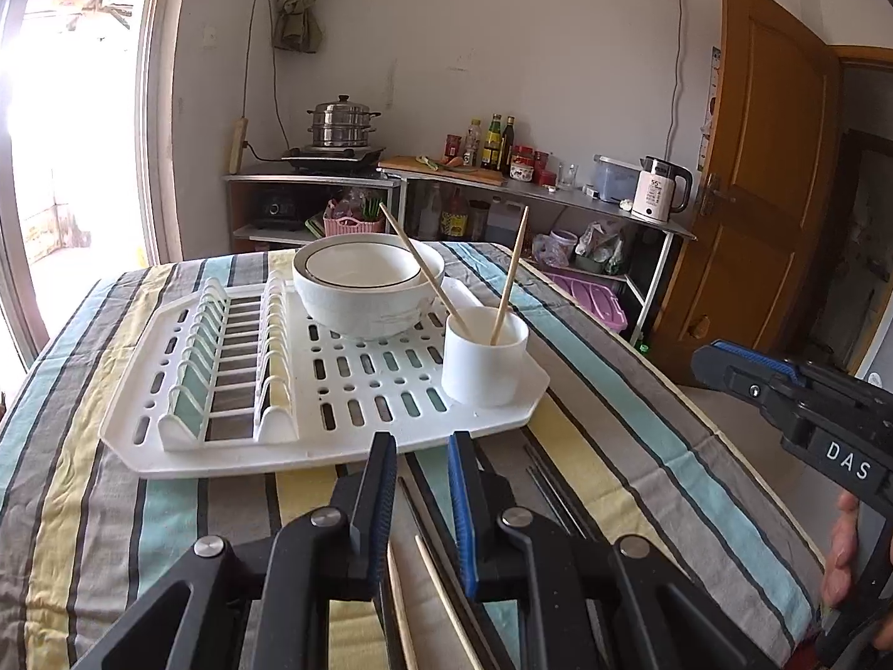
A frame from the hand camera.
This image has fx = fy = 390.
Operator: If a loop walks image rows from top to bottom, which of the cup or the kettle does it hit last?
Robot: the cup
Operator: If a grayscale depth render shows close things white and distant things black, which would be whiter, the cup or the kettle?
Robot: the cup
Operator: Which word should not go in the gap of 'in real life, the kettle is ___ than the cup', smaller or bigger?
Robot: smaller
Operator: A gripper starting at the camera moves straight at a fixed speed. Which of the cup or the kettle takes less time to reach?
Robot: the cup
Operator: Answer true or false: the cup would be the shorter one if set beside the kettle.
Robot: true
Operator: If a robot mixed up left and right and fetched what it thought was the left one of the cup and the kettle in this image, which would it bring, the cup or the kettle?
Robot: the kettle
